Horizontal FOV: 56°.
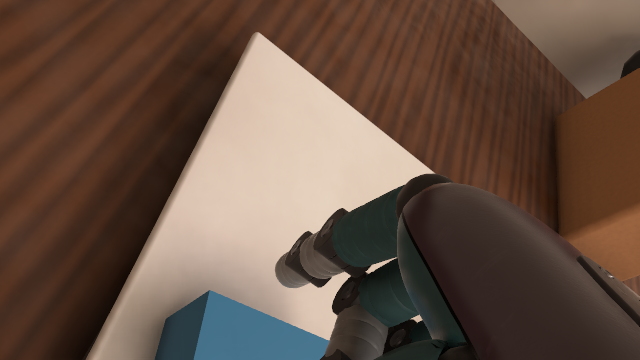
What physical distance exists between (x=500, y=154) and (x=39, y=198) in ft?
1.554

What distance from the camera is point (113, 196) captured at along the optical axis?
1.057ft

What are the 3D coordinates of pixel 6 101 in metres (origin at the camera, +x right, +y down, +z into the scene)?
(-0.161, -0.040, 0.308)

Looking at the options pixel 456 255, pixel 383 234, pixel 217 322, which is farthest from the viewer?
pixel 217 322

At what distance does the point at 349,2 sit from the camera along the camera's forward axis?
0.579 meters

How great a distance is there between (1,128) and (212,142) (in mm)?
106

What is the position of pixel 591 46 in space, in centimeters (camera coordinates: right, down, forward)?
(50.4, -24.8, 111.6)

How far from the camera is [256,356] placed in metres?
0.246

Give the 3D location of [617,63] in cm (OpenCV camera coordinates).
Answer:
(55.7, -21.8, 112.6)

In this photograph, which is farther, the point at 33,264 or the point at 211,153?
the point at 211,153

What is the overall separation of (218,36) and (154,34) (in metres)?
0.054

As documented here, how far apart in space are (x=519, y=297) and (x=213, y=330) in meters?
0.167

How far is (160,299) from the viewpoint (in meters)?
0.275

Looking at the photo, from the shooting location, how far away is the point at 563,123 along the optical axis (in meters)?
0.746

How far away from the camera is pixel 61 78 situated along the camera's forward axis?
33.5 centimetres

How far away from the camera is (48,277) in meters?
0.281

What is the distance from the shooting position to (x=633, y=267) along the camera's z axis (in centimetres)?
61.8

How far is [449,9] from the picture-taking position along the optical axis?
2.381ft

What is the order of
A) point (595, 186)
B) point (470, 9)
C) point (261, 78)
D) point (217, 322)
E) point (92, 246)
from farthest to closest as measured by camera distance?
point (470, 9)
point (595, 186)
point (261, 78)
point (92, 246)
point (217, 322)

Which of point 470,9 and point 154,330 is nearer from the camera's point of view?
point 154,330

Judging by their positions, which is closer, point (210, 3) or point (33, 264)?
point (33, 264)

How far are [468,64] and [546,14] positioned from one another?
0.505 metres

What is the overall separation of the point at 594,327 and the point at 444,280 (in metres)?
0.028
